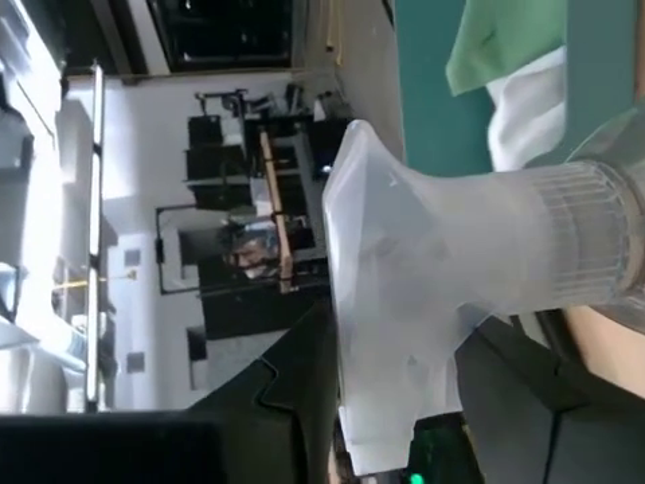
Compute the depth of pixel <169, 397> in camera coordinates. Use cm. Return JSON. -> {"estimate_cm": 378}
How far is pixel <117, 215> from where the picture was taken (cm)? Return JSON. -> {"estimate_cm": 426}
What is the distance between the camera and pixel <176, 319> (cm)? Return JSON. -> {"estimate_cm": 401}
If I'm looking through this camera, how far away is pixel <255, 319> (cm)? Return JSON. -> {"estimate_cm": 400}
What depth does the camera see pixel <589, 283> at (cm)? Return JSON. -> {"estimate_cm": 8}
Is pixel <135, 313> nearer the camera than pixel <390, 440>, or is it the reverse? Return JSON. -> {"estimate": "pixel <390, 440>"}
